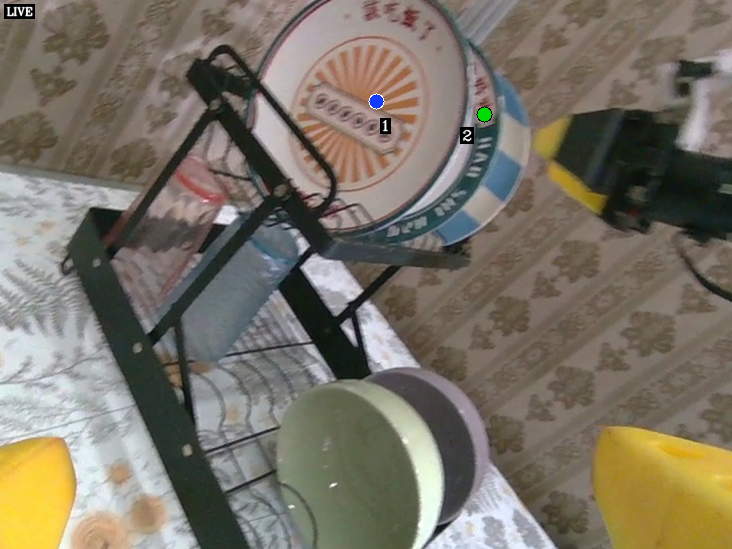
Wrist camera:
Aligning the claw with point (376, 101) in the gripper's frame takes 4.1cm right and 1.3cm up.
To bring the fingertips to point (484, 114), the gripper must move 12.9cm right, 0.1cm up and 35.8cm forward.
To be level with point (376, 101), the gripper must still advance 34.8cm.
